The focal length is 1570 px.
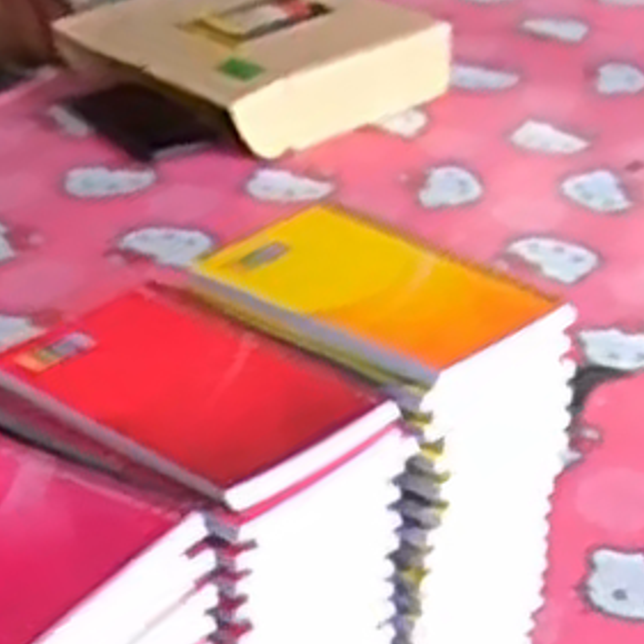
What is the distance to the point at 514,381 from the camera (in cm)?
59.4

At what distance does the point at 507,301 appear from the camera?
612 mm

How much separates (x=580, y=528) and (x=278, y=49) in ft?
2.56

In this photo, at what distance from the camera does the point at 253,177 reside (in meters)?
1.48

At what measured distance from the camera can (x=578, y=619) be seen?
89.3 centimetres

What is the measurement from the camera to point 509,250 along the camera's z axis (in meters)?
1.30

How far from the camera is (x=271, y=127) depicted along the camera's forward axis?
146.8cm

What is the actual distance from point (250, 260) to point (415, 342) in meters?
0.09

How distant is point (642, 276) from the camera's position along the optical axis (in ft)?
4.19

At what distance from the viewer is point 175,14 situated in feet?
5.16

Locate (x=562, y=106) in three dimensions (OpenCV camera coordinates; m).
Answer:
(0.242, -0.215, 1.597)

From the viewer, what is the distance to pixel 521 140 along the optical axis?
1557 millimetres

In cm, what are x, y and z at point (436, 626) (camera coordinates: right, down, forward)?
(4.6, 12.2, 62.4)

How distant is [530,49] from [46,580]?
1.36 metres

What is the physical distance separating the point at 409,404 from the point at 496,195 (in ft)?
2.94

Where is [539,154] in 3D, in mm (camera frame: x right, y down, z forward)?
(208, -159, 1517)

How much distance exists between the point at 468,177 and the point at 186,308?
33.94 inches
